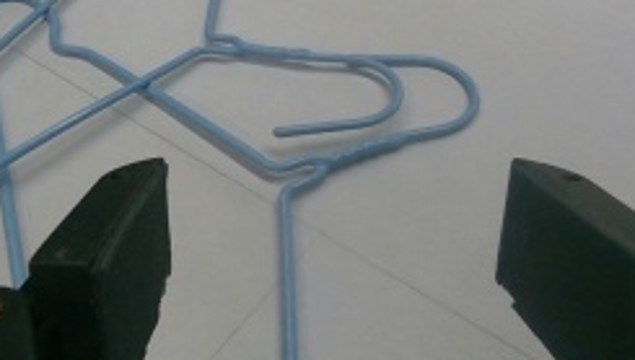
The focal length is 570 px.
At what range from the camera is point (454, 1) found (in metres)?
0.290

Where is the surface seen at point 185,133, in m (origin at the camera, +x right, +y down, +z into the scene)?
(-0.057, -0.020, 0.238)

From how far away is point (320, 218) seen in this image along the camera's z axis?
20.9cm

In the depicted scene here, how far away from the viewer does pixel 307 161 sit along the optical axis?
223 mm

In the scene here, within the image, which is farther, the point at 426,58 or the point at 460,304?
the point at 426,58

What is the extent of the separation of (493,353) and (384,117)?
0.340 feet

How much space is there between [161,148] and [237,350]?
95mm

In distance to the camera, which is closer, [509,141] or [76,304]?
[76,304]

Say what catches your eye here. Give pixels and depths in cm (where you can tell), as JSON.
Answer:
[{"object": "hooks", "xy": [384, 107], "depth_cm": 24.5}, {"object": "straight wire leg", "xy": [288, 314]}]

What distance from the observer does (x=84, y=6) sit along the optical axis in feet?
0.980

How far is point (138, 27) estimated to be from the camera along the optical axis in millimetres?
285

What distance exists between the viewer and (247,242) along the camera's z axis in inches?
8.01

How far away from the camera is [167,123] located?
0.242 meters

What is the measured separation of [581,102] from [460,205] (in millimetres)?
79

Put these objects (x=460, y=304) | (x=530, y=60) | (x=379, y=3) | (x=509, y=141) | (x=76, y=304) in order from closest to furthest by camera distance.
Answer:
1. (x=76, y=304)
2. (x=460, y=304)
3. (x=509, y=141)
4. (x=530, y=60)
5. (x=379, y=3)

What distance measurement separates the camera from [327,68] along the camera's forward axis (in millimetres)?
261

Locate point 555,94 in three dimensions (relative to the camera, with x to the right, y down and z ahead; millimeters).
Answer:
(102, -37, 246)

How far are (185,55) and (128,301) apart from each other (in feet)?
0.678
